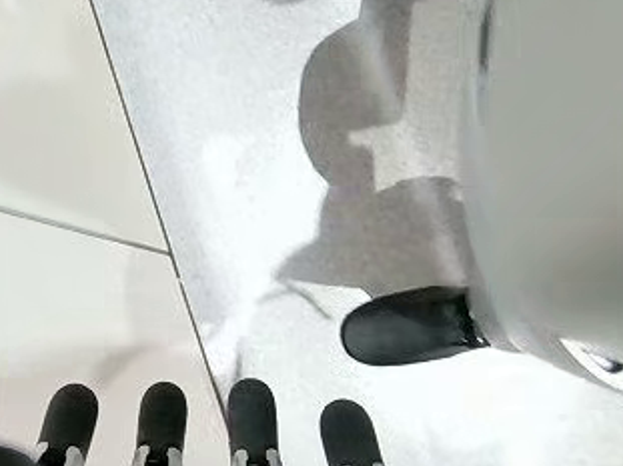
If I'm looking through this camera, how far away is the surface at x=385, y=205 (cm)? Roughly 60.3 cm from the viewpoint.
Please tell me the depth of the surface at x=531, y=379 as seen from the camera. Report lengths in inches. Its depth is about 23.0 in.
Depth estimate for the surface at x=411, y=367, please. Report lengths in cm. The surface at x=411, y=367 sits about 58.4 cm away.
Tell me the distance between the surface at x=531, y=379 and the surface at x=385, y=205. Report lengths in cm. Approximately 19.3 cm.
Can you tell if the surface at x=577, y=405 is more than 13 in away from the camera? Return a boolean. True
